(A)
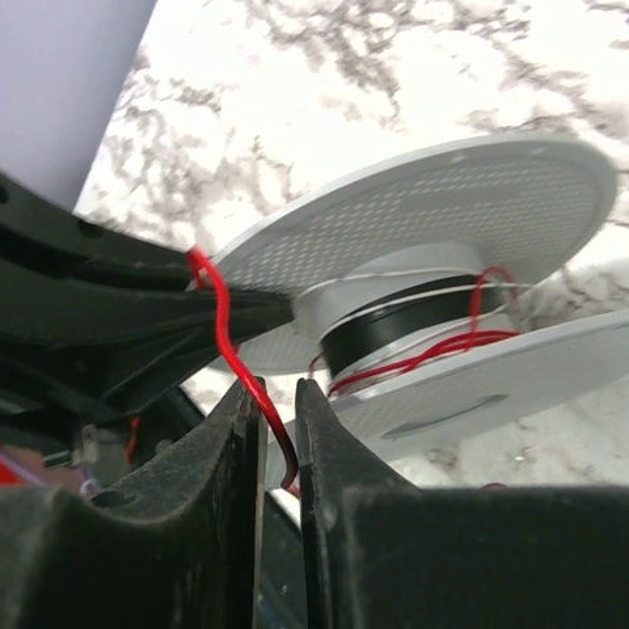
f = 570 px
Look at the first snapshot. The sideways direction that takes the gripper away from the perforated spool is left.
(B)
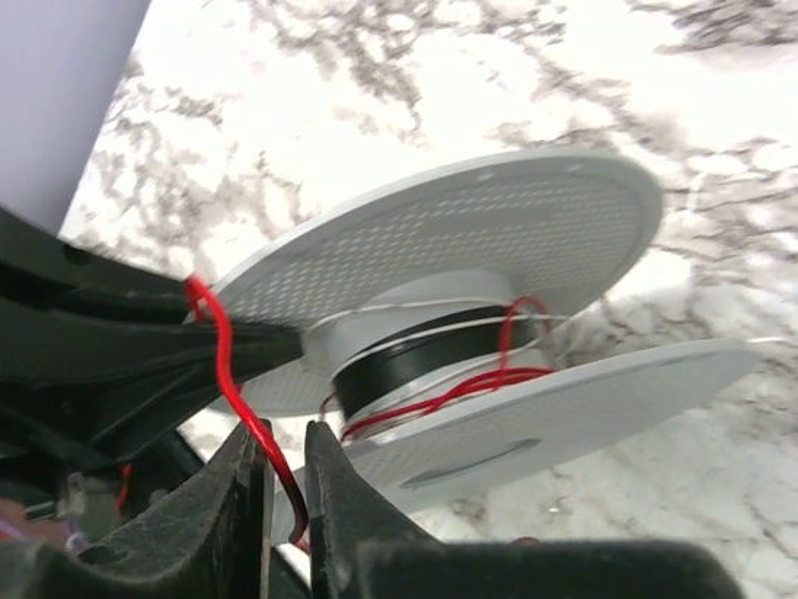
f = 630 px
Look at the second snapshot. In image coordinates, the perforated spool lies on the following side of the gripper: right.
